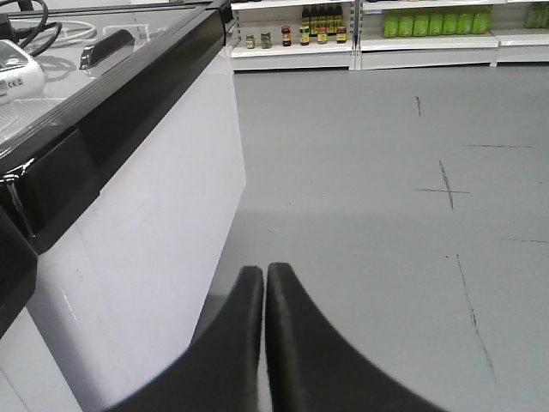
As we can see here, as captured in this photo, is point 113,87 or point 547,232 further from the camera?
point 547,232

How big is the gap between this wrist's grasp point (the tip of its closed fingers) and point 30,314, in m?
0.356

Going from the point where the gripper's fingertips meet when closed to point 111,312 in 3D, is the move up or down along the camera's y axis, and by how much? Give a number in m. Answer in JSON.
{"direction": "down", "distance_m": 0.114}

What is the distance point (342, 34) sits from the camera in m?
2.999

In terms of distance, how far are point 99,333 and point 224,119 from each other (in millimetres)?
636

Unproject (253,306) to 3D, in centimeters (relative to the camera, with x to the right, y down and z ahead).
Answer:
(-0.2, 2.6, 9.2)

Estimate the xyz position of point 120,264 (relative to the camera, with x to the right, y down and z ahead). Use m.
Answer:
(-0.174, 0.093, 0.515)

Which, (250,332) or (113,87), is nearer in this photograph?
(250,332)

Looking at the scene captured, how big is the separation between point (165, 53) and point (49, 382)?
456 millimetres

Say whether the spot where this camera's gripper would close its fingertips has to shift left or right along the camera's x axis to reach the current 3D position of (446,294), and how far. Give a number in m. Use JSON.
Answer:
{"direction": "right", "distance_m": 0.528}

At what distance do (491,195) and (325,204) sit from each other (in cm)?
62.3

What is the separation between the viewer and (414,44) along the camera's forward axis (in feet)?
9.392

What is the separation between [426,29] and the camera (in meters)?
2.936

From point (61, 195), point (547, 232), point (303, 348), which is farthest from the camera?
point (547, 232)

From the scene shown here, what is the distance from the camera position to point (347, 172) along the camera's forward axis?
1.844m

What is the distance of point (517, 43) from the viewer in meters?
2.713

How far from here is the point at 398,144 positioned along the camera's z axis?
6.625 ft

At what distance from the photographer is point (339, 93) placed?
262.7 centimetres

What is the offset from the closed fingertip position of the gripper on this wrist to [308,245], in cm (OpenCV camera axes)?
(15.2, 16.9, 134.1)

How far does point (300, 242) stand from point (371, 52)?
6.244 feet

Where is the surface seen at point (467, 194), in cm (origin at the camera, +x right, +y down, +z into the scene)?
(78.2, 2.3, 163.9)

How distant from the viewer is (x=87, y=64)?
607 millimetres

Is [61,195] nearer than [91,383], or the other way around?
[61,195]

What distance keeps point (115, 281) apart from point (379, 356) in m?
0.819

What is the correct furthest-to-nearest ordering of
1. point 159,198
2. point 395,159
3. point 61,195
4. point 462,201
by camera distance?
point 395,159
point 462,201
point 159,198
point 61,195

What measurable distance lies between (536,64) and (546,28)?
0.335m

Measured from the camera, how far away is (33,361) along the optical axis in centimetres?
38.4
